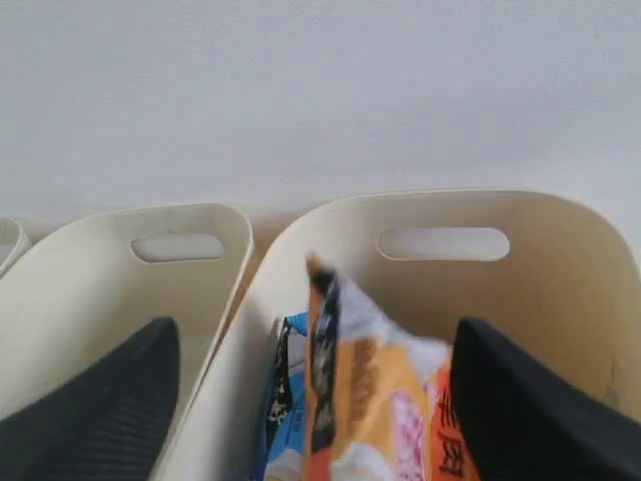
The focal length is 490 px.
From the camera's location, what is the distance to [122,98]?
0.302 meters

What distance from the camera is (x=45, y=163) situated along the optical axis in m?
0.355

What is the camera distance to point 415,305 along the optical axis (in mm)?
334

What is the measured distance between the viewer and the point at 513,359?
0.314 ft

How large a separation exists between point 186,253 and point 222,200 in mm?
65

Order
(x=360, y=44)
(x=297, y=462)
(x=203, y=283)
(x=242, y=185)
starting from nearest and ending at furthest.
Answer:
1. (x=297, y=462)
2. (x=360, y=44)
3. (x=242, y=185)
4. (x=203, y=283)

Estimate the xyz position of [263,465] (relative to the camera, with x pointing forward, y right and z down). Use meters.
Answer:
(0.222, -0.025, 0.110)

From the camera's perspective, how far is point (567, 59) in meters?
0.228

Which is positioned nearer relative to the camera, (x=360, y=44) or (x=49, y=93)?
(x=360, y=44)

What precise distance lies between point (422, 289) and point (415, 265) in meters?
0.020

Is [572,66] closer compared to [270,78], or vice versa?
[572,66]

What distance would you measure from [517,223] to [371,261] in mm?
93

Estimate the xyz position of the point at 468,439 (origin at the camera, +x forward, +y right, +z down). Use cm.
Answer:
(10.2, 3.1, 4.5)

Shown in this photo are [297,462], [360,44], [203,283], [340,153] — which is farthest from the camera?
[203,283]

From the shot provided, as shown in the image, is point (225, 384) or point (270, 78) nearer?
point (225, 384)

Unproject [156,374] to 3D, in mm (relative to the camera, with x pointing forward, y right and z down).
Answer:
(100, -33, 31)

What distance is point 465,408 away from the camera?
0.340 ft

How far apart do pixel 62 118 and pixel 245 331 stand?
192 mm

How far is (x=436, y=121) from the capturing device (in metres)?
0.265

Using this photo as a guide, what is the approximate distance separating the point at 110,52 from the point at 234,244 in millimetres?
139

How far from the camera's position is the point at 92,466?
0.240ft

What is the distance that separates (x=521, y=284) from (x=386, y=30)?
0.535 ft

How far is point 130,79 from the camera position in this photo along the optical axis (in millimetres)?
290
